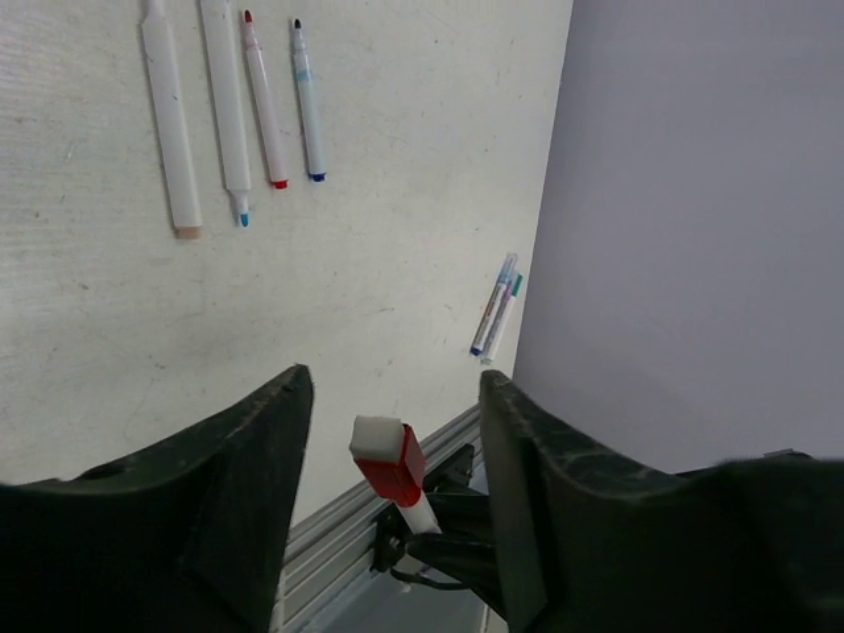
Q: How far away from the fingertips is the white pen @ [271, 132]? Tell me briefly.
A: Measured at the fingertips, my distance to the white pen @ [271, 132] is 188 millimetres.
